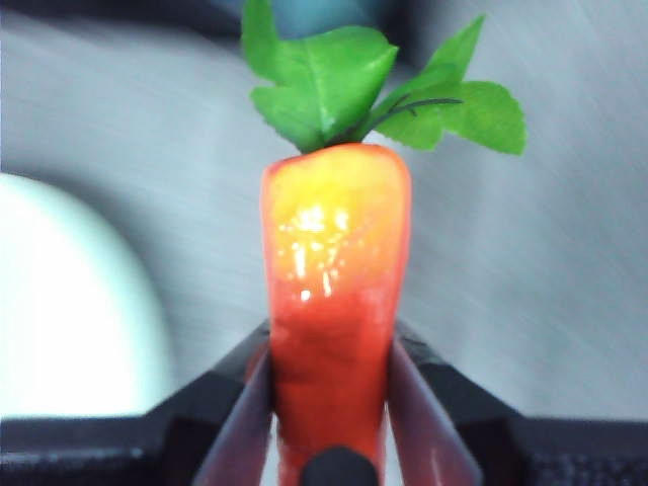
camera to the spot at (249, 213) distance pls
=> Roughly 0.201 metres from the viewpoint.
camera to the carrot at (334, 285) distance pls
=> Roughly 0.099 metres from the viewpoint.
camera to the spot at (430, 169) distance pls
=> Roughly 0.192 metres from the viewpoint.
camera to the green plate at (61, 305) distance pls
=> Roughly 0.201 metres from the viewpoint.
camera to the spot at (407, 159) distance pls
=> Roughly 0.194 metres from the viewpoint.
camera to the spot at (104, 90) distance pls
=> Roughly 0.224 metres from the viewpoint.
